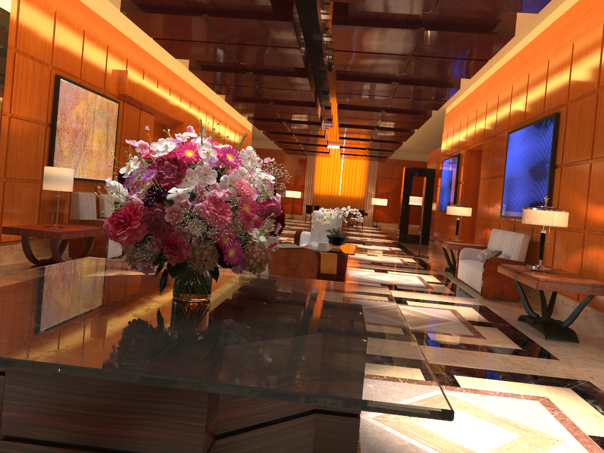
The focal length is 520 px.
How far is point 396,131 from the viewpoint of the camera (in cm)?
1486

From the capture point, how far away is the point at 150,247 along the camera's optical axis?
1.77 metres

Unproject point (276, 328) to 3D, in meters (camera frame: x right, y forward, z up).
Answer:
(-0.08, 1.63, -0.38)

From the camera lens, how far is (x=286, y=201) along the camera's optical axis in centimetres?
2906

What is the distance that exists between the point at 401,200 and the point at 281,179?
1260cm

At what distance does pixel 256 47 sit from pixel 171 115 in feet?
15.7

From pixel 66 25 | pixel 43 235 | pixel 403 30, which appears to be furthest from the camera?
pixel 66 25

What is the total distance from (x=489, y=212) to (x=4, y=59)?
8124 millimetres

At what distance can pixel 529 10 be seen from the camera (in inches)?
211

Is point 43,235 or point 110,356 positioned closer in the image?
point 110,356

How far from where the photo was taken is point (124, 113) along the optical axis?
381 inches

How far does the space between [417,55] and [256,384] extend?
6.90m

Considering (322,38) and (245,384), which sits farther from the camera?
(322,38)

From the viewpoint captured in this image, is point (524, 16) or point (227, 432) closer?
point (227, 432)

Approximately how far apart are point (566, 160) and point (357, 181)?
2211 cm

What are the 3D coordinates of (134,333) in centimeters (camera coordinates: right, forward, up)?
(-46, 144, -35)

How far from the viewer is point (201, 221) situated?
1.73 meters

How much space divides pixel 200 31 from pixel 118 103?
2961 millimetres

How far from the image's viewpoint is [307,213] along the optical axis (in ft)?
79.2

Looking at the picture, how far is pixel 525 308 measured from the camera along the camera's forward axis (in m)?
5.71

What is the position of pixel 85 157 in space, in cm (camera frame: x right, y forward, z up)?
(-343, 827, 76)

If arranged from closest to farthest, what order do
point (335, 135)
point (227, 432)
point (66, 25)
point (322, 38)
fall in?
point (227, 432) < point (66, 25) < point (322, 38) < point (335, 135)

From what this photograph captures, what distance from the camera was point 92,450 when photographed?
1.30 metres
